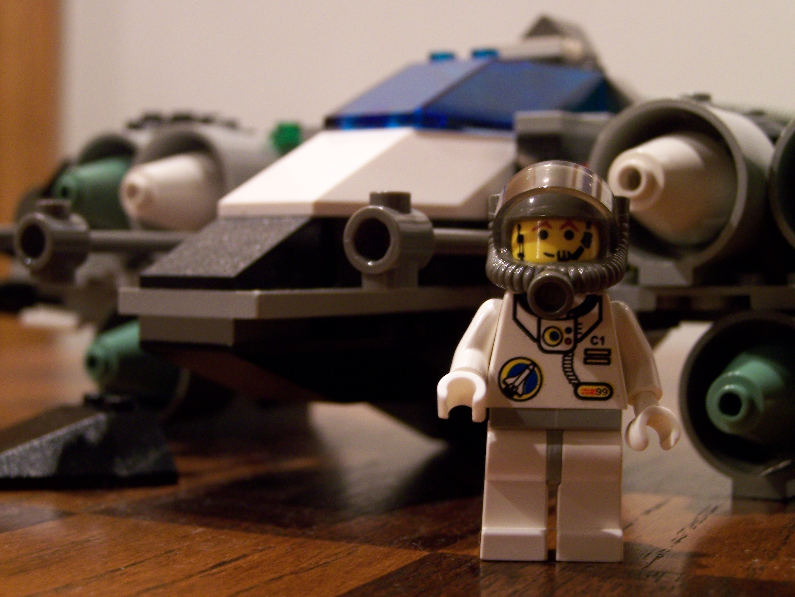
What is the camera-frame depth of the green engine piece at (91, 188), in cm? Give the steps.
Edges: (54, 183), (128, 227)
Real size parallel to the image plane ≈ 1.6 cm
Apparent size = √((128 - 54)² + (227 - 183)²) = 86 px
Focal length ≈ 1540 px
Distance from the camera = focal length · real size / apparent size = 1540 · 1.6 / 86 = 28.7 cm
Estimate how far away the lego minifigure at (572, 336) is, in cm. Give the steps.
Edges: (525, 168), (615, 561)
Real size parallel to the image plane ≈ 4.5 cm
Apparent size = √((615 - 525)² + (561 - 168)²) = 403 px
Distance from the camera = focal length · real size / apparent size = 1540 · 4.5 / 403 = 17.2 cm
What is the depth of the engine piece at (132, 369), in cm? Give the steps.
Edges: (101, 333), (165, 406)
Real size parallel to the image plane ≈ 1.7 cm
Apparent size = √((165 - 101)² + (406 - 333)²) = 97 px
Distance from the camera = focal length · real size / apparent size = 1540 · 1.7 / 97 = 27.0 cm
